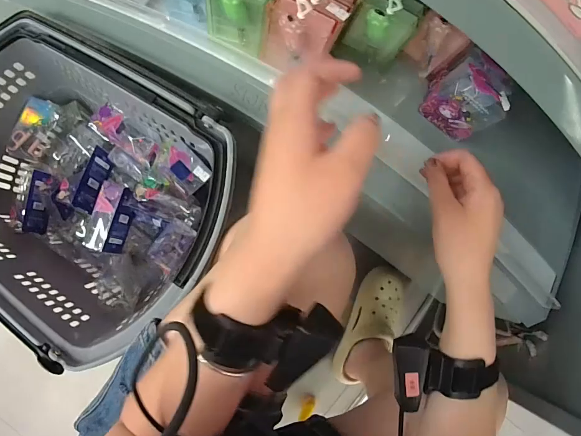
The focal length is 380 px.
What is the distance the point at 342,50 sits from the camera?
1.507 ft

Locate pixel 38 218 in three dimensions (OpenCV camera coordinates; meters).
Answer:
(-0.433, -0.009, 0.561)

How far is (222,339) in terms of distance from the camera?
0.752 ft

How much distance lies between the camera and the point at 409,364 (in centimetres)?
30.9

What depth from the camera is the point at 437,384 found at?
0.305 metres

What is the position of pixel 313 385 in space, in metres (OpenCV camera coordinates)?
(0.063, 0.374, 0.809)

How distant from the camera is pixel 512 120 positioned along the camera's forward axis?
1.617 ft

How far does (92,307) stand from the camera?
1.686 ft

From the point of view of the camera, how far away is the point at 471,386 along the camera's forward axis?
27.8 cm

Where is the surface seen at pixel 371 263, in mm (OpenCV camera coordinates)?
(185, 98, 853)

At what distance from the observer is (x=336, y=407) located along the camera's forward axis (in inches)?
32.69

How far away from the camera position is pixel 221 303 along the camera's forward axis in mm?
228
